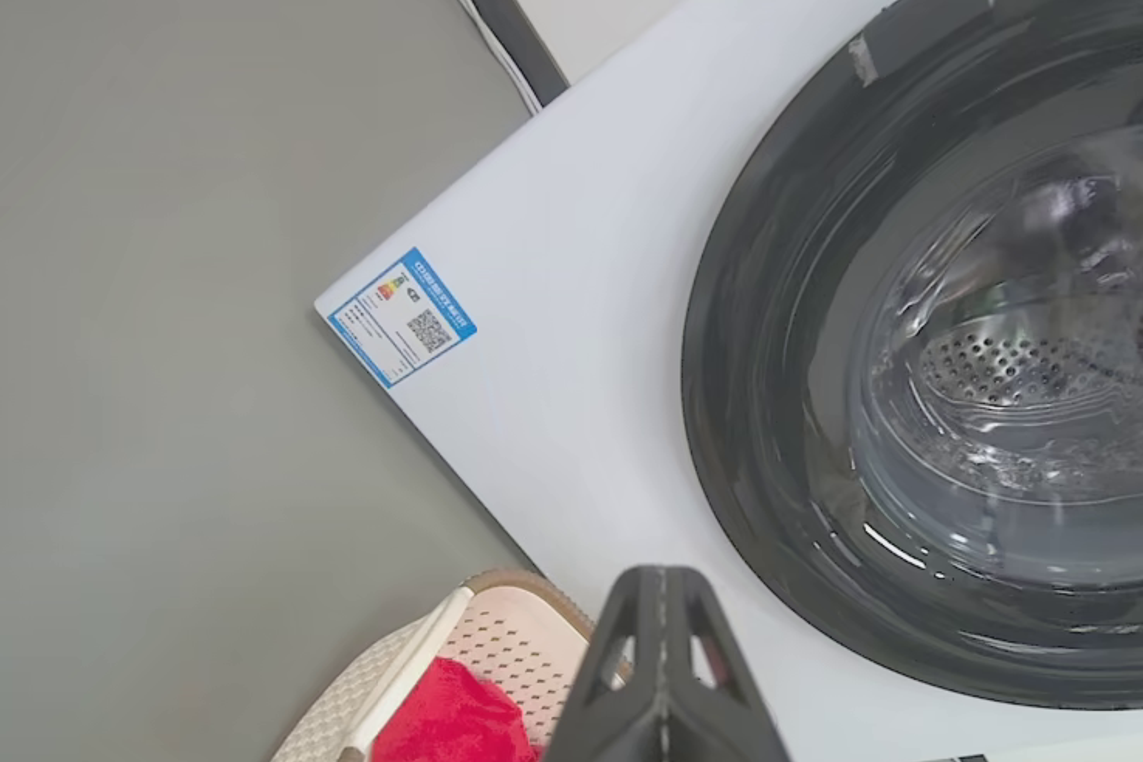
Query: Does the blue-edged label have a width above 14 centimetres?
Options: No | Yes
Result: No
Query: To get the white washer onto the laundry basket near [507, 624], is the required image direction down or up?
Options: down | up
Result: down
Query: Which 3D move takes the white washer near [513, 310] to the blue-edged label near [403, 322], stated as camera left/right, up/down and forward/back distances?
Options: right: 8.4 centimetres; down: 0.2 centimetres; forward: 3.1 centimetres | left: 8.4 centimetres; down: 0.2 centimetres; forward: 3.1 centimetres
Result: left: 8.4 centimetres; down: 0.2 centimetres; forward: 3.1 centimetres
